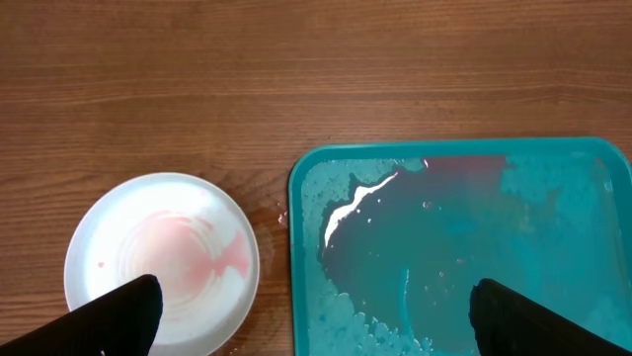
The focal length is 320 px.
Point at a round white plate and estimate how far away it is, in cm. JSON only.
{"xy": [165, 227], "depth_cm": 33.3}
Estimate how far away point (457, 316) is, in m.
0.35
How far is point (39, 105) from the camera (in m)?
0.35
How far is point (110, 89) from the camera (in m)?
0.36
